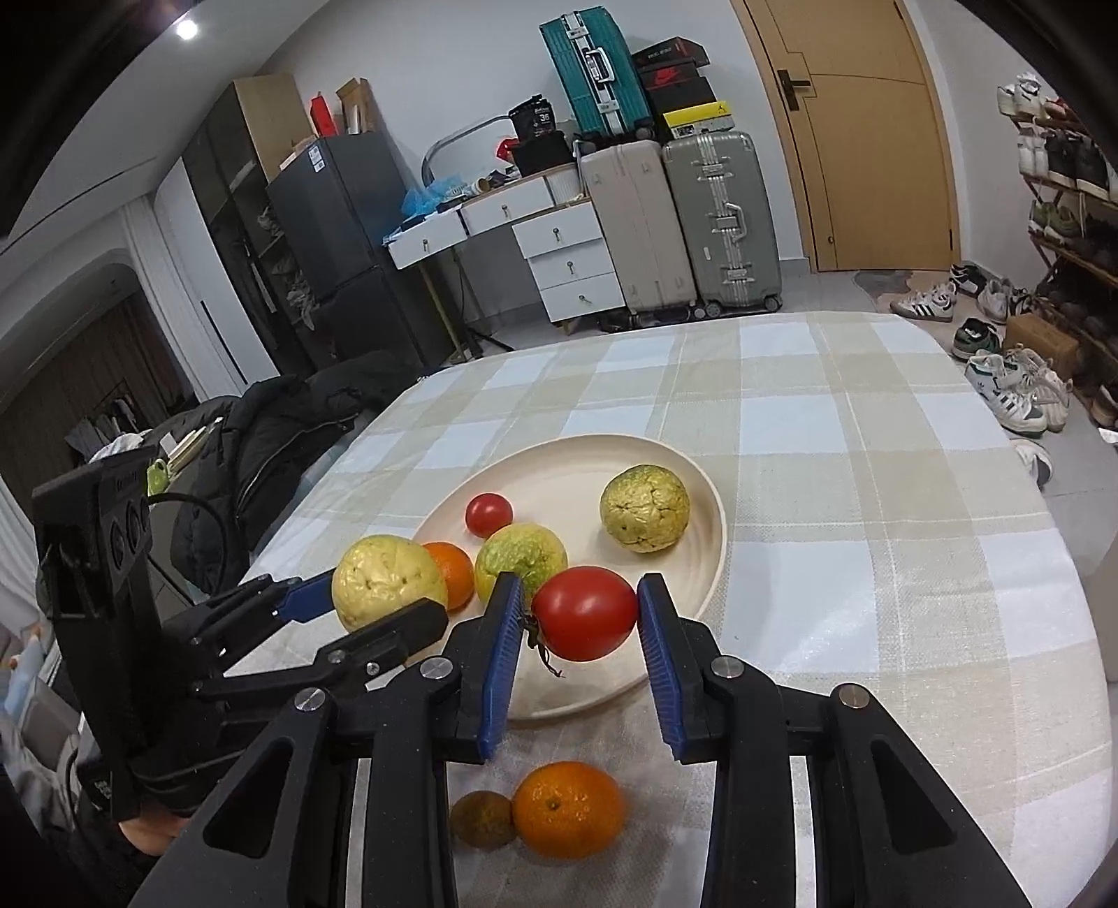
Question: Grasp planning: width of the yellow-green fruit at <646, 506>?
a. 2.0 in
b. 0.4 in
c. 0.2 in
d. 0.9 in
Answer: a. 2.0 in

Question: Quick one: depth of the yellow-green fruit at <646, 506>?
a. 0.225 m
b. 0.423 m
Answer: a. 0.225 m

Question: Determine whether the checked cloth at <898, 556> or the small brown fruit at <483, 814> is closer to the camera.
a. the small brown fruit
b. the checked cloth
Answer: a. the small brown fruit

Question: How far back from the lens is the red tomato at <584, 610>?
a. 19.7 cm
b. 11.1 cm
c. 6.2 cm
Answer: b. 11.1 cm

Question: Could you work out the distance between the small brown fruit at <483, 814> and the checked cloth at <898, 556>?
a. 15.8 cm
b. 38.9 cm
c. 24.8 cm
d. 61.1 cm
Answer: c. 24.8 cm

